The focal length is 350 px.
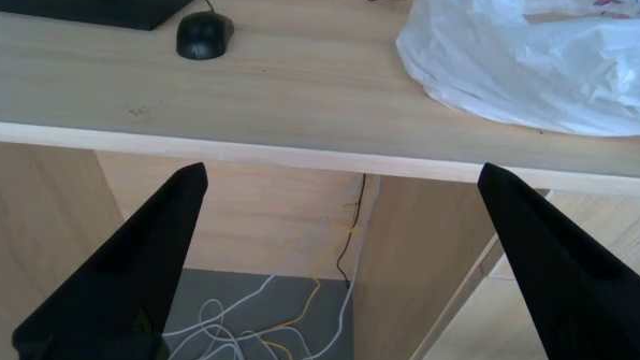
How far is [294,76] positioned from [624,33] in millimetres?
254

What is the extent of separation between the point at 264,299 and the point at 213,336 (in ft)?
0.619

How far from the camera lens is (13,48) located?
1.163 ft

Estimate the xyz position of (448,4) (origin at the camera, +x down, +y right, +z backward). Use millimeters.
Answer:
(-153, 112, -310)

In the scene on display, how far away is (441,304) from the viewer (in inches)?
18.49

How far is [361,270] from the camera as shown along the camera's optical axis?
1022 mm

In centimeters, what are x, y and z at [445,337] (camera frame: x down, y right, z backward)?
(21.7, 17.1, -47.5)

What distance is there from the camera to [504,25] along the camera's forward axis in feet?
0.841

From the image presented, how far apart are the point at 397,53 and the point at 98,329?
1.366 ft

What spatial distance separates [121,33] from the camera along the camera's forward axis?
40.1 centimetres

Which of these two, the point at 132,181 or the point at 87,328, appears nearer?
the point at 87,328

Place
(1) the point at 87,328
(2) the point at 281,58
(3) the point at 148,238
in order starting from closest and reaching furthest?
(1) the point at 87,328 < (3) the point at 148,238 < (2) the point at 281,58

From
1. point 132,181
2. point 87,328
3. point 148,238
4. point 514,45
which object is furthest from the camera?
point 132,181

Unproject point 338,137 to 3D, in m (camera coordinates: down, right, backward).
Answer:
(-0.034, 0.015, -0.284)

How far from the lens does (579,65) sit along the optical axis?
23.5 cm

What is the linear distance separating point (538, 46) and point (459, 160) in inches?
3.68

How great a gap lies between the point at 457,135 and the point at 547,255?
8.78 inches

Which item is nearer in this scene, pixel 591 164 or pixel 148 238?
pixel 148 238

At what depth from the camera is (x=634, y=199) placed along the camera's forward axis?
297mm

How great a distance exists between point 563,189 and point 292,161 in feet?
0.721

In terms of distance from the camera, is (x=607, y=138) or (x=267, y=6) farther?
(x=267, y=6)

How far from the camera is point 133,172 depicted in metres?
0.870

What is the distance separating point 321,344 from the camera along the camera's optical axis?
1064 mm
